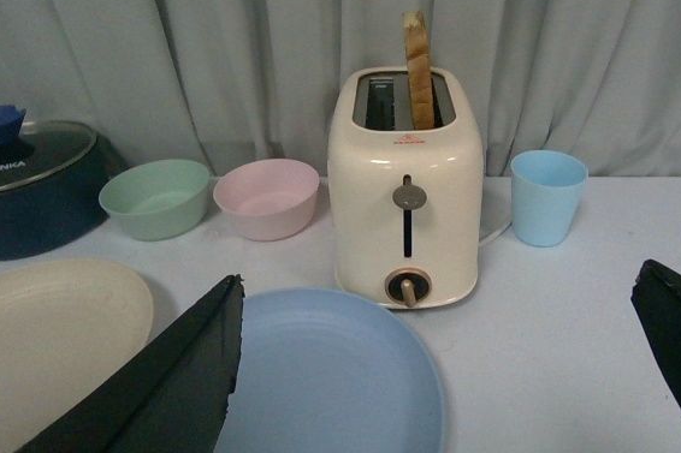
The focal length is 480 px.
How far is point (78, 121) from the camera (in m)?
0.59
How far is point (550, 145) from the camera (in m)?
0.59
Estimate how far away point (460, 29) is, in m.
0.50
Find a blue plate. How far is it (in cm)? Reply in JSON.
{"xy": [333, 370], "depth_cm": 37.8}
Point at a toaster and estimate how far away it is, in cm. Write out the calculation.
Pixel: (369, 195)
Endpoints: (329, 188), (481, 188)
Size in pixels = 481 - 329 = 152 px
Real size ≈ 12.3 cm
Distance from the camera = focal length * real size / size in pixels = 480 * 12.3 / 152 = 38.8 cm
